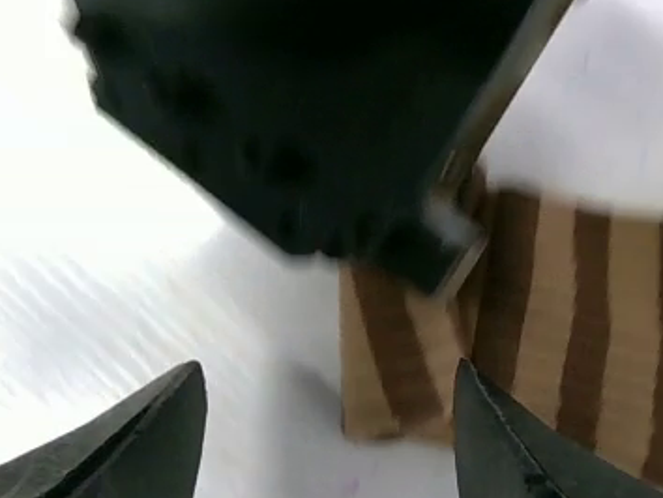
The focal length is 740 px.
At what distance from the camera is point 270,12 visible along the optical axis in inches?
3.21

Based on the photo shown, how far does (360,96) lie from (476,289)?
0.361ft

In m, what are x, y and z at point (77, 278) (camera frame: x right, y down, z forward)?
(-0.067, 0.008, 0.197)

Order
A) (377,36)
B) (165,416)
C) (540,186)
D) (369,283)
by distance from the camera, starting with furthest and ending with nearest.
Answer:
(540,186)
(369,283)
(165,416)
(377,36)

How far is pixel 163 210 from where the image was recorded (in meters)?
0.202

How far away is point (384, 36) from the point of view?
90 mm

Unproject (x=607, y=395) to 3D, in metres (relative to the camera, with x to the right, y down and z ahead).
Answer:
(0.073, 0.039, 0.189)

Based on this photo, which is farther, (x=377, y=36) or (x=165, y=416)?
(x=165, y=416)

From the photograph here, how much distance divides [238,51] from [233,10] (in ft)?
0.059

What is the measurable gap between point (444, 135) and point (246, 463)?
0.417ft

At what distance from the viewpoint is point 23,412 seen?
0.189m

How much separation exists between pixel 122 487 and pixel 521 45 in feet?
0.248

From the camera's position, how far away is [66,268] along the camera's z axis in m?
0.198

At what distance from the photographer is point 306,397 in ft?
0.632

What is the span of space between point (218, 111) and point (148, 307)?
0.330 feet

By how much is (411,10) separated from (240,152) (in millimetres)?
31

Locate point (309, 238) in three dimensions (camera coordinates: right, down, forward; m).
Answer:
(-0.003, -0.001, 0.102)

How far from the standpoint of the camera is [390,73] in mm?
90

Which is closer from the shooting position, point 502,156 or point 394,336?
point 394,336

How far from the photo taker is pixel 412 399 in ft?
0.591

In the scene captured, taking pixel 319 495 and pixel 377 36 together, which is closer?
pixel 377 36

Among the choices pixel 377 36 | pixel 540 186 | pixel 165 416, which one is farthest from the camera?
pixel 540 186

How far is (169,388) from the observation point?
127 millimetres
